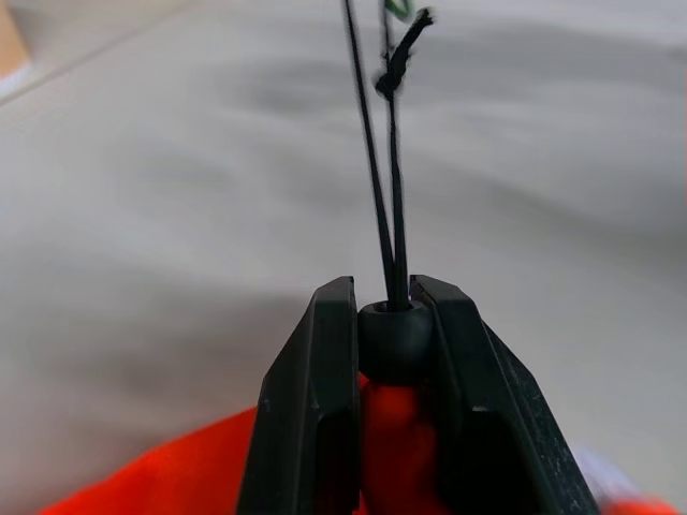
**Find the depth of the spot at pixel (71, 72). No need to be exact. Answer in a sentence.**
The spot at pixel (71, 72) sits about 26 centimetres away.

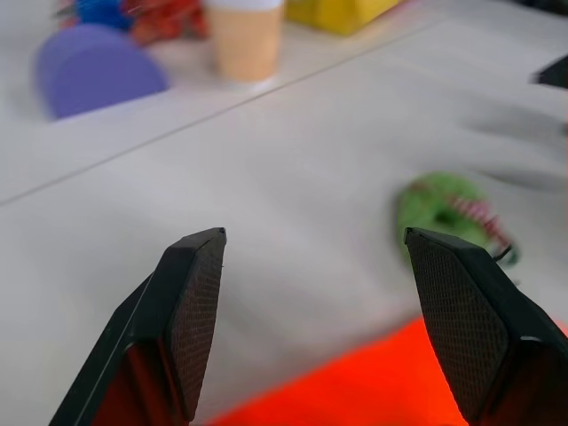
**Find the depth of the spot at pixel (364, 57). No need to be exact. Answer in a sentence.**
The spot at pixel (364, 57) sits about 39 centimetres away.

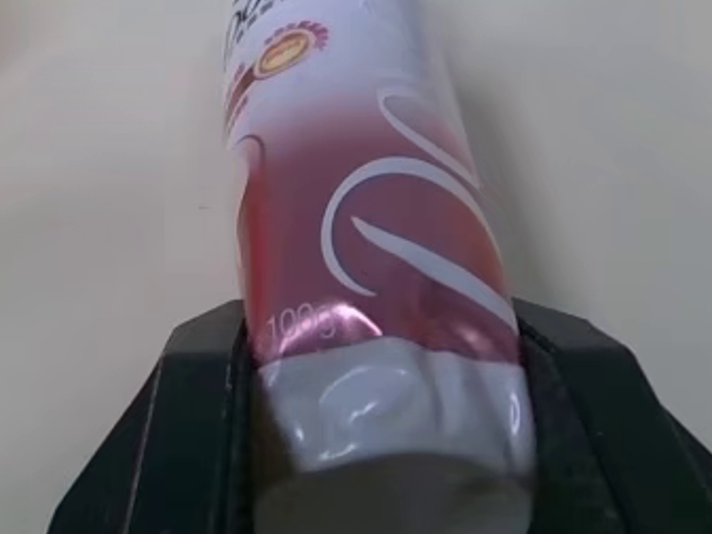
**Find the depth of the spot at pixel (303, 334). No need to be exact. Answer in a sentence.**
The spot at pixel (303, 334) sits about 8 centimetres away.

